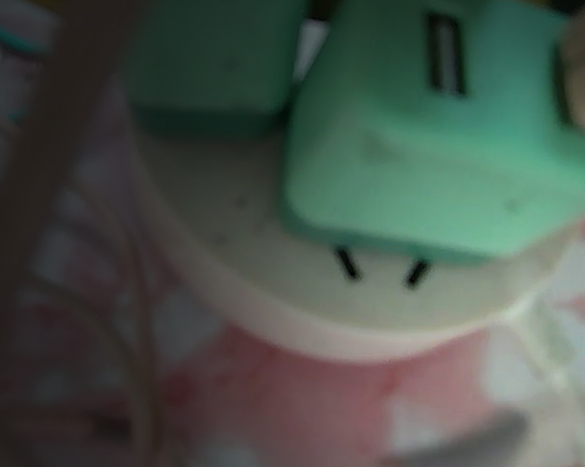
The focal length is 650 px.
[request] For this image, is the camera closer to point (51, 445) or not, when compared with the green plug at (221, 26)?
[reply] no
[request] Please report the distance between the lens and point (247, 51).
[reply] 8.4 cm
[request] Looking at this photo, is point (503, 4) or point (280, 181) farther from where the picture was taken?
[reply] point (280, 181)
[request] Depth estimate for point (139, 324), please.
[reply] 14.1 cm
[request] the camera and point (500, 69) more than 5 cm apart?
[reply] yes
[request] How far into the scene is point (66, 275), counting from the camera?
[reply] 14.3 cm
